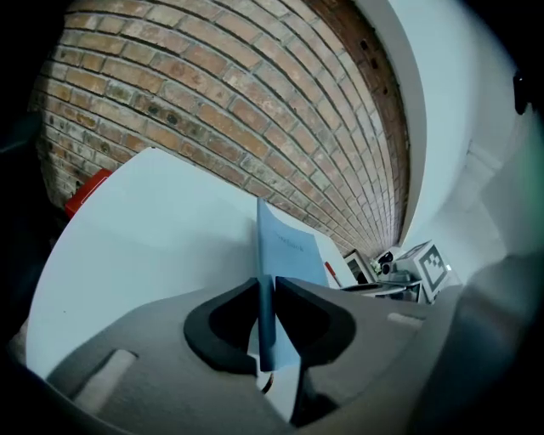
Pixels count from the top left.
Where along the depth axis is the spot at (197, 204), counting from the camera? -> approx. 193 mm
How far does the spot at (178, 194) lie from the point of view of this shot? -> approx. 175 mm
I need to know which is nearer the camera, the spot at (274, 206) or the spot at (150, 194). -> the spot at (150, 194)
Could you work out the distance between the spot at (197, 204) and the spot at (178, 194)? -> approx. 34 mm
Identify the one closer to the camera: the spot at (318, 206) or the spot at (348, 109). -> the spot at (348, 109)
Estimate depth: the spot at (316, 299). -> approx. 65 mm
